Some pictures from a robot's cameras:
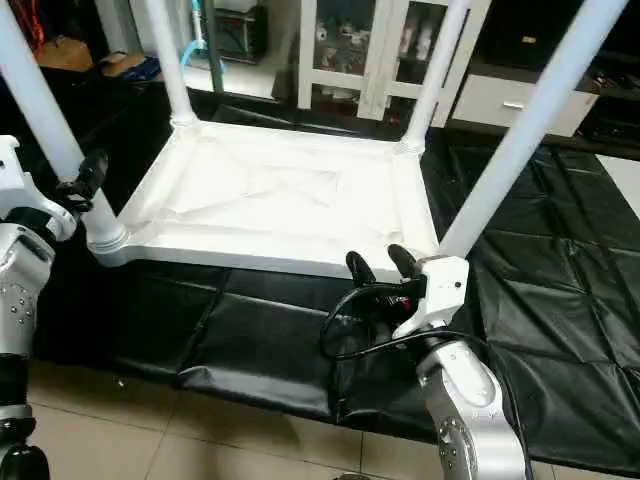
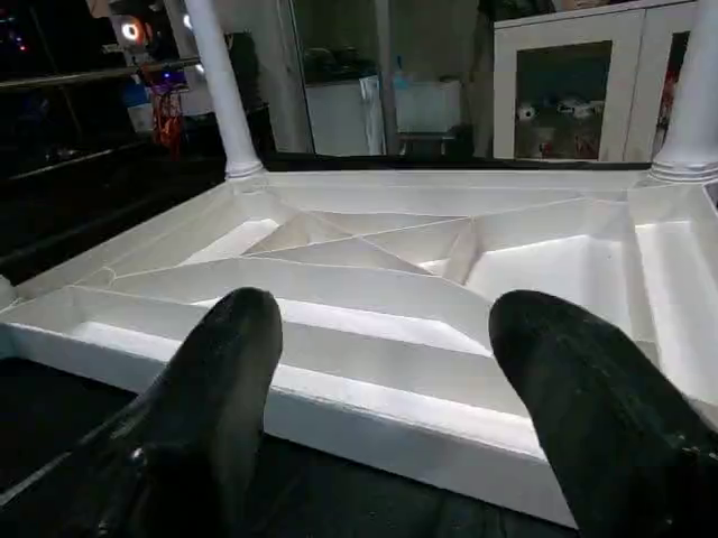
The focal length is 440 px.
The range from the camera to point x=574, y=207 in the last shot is 39 cm.
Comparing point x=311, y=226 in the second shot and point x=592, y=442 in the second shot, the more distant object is point x=311, y=226 in the second shot.
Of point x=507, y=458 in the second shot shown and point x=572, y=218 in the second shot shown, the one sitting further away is point x=572, y=218 in the second shot shown.
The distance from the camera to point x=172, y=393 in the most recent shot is 7 cm.
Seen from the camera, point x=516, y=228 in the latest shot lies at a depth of 40 cm.
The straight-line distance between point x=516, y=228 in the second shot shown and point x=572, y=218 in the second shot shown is 5 cm.
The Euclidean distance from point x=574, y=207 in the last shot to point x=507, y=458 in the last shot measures 29 cm.
